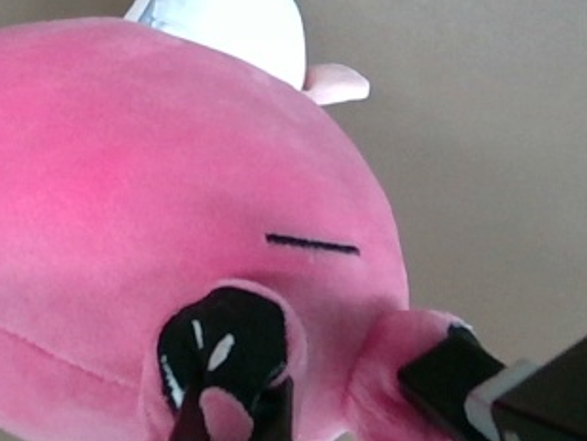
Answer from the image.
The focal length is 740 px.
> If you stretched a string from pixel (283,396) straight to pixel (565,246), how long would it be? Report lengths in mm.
~569 millimeters.
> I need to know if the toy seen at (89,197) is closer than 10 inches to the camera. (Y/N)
Y.
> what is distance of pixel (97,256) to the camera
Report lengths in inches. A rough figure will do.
~7 inches.
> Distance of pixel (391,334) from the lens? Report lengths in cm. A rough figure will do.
~20 centimeters.
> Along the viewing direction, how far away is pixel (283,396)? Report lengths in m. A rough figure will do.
~0.15 meters.
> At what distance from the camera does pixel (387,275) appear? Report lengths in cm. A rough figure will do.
~21 centimeters.
